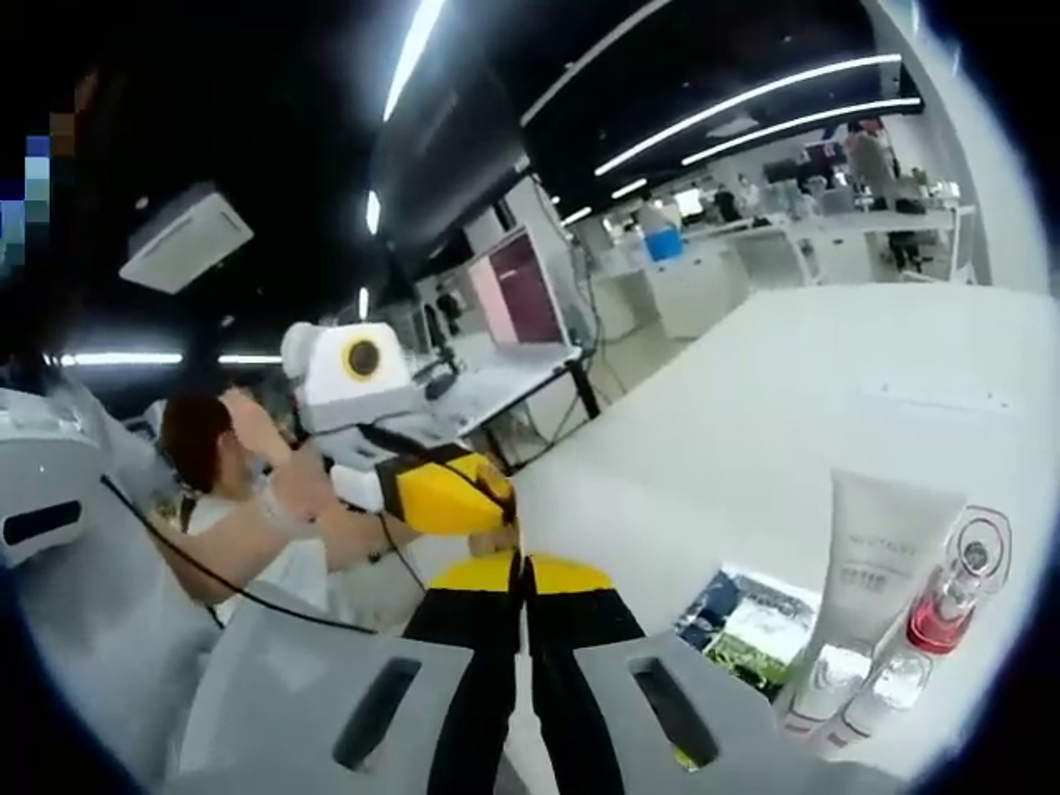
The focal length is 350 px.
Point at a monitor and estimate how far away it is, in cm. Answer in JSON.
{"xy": [509, 280], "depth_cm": 68.2}
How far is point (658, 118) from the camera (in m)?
3.532
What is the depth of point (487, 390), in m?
0.662
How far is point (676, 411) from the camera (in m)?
0.549
